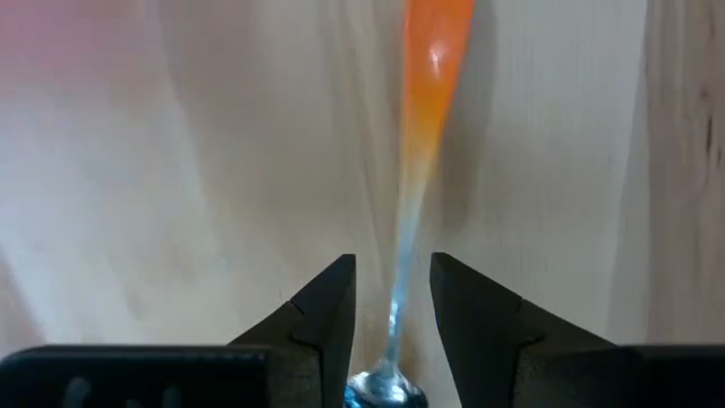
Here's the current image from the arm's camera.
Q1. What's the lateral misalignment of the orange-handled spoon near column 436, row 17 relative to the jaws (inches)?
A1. 0.3 inches right

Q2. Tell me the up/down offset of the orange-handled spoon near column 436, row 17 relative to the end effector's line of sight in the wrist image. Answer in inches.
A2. 2.7 inches up

